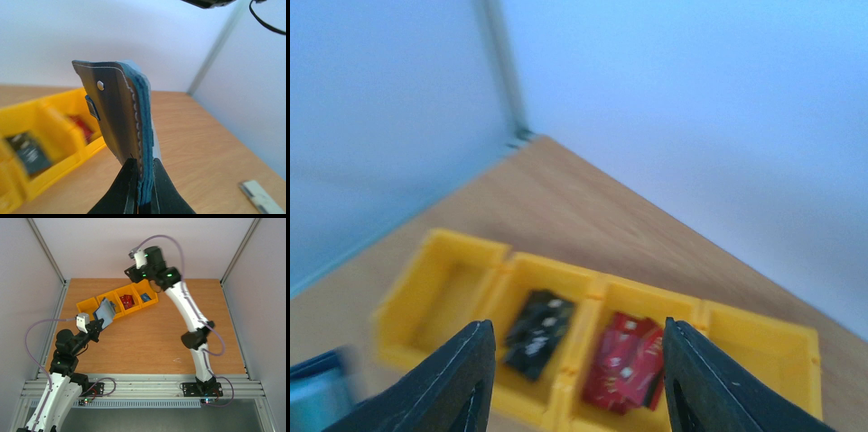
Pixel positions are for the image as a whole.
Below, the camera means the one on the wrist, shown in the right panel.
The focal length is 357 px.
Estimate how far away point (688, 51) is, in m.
0.383
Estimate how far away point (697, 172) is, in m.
0.486
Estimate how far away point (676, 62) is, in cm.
40.5
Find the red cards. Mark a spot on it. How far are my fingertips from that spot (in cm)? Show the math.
Where the fingertips would meet: pixel (578, 338), depth ≈ 9.5 cm
Red cards: pixel (628, 360), depth ≈ 42.8 cm
Forward = object depth - fingertip depth = 42.8 - 9.5 = 33.3 cm
Right of the fingertips ≈ 6.3 cm
Down from the fingertips ≈ 14.5 cm
Distance = sqrt(forward^2 + right^2 + down^2) = sqrt(33.3^2 + 6.3^2 + 14.5^2) = 36.9 cm
